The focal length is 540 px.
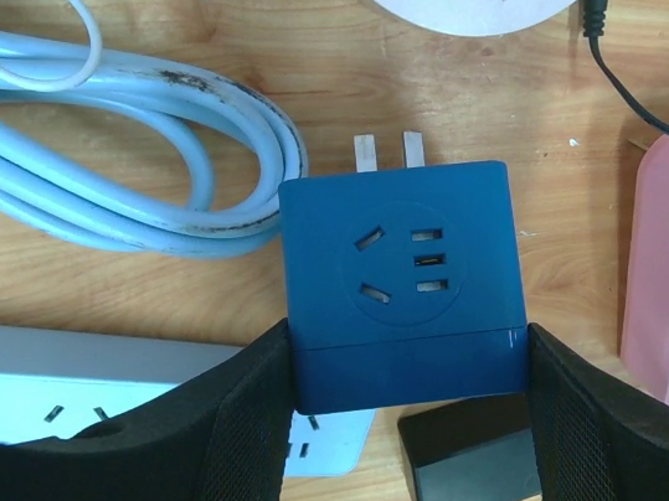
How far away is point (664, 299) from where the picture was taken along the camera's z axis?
0.191 m

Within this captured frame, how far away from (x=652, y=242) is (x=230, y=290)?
15.8 cm

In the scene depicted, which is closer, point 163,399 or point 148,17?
point 163,399

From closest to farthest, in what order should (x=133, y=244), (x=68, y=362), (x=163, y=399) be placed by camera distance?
(x=163, y=399) → (x=133, y=244) → (x=68, y=362)

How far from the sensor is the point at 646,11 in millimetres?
173

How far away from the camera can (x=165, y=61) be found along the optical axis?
0.150 meters

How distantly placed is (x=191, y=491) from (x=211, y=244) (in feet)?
0.287

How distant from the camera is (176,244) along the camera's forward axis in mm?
153

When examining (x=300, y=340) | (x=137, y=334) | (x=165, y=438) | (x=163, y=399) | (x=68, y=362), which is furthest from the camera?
(x=137, y=334)

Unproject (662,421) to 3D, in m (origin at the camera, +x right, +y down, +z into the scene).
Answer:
(0.047, 0.025, 0.070)

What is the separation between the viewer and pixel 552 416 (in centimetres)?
10.8

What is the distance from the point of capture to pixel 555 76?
0.180m

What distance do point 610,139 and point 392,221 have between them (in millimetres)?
118

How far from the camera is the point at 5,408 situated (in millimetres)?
180

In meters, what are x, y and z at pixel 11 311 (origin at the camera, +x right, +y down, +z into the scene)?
(-0.106, 0.021, 0.195)

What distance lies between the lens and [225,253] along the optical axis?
16.0 cm

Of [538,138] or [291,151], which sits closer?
[291,151]

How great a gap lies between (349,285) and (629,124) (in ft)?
0.456

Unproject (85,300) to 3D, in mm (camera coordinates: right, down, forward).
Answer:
(-84, 17, 197)

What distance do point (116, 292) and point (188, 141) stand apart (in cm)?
6.5

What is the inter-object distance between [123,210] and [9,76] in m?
0.039

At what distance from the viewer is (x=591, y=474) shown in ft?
0.273

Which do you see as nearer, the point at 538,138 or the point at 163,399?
the point at 163,399
